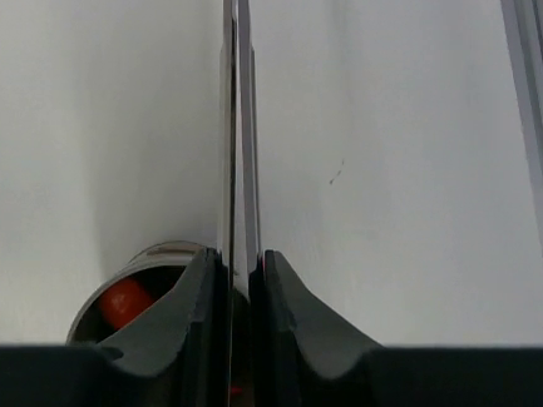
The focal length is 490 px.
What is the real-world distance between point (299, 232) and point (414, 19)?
207mm

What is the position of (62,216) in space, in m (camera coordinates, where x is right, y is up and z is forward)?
(-0.161, -0.010, 0.370)

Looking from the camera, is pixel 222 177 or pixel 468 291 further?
pixel 468 291

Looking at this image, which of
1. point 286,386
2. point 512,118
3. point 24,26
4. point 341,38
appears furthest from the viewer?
point 512,118

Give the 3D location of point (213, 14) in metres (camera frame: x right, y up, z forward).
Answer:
(-0.047, 0.153, 0.392)

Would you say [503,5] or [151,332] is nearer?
[151,332]

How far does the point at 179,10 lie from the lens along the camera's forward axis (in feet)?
1.269

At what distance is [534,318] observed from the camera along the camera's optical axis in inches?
17.21

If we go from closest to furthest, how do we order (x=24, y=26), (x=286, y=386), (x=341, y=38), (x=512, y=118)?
(x=286, y=386)
(x=24, y=26)
(x=341, y=38)
(x=512, y=118)

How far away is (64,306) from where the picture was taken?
36.9 cm

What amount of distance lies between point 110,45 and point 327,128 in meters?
0.185

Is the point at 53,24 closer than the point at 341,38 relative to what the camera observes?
Yes

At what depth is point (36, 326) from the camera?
36.6cm

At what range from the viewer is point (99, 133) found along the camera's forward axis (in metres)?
0.375

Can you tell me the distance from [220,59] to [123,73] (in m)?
0.077

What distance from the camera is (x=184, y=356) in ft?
0.239

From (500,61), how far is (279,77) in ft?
0.653

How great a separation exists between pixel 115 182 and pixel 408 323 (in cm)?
26.5

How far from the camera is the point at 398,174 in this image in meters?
0.417

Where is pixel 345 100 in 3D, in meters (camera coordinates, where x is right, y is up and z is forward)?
(0.061, 0.085, 0.410)

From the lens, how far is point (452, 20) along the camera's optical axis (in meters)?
0.427

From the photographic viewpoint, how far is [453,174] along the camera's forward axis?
0.425 meters

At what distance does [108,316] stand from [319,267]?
0.190 m
